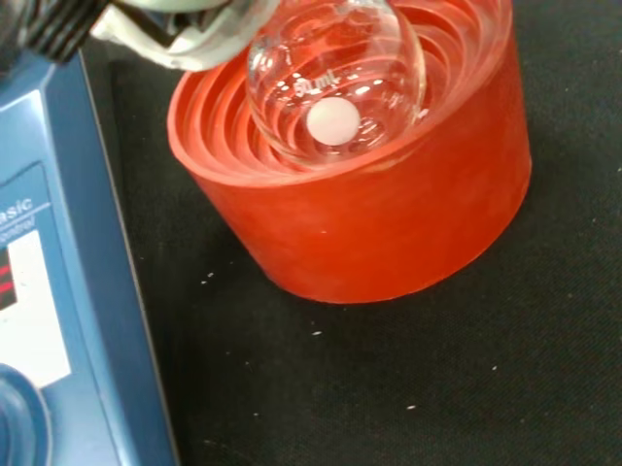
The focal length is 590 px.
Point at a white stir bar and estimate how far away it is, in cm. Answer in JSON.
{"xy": [332, 120], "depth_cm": 14.6}
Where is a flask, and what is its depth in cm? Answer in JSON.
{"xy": [335, 73], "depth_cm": 14.7}
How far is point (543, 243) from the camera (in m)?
0.155
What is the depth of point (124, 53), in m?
0.316
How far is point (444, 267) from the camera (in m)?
0.156
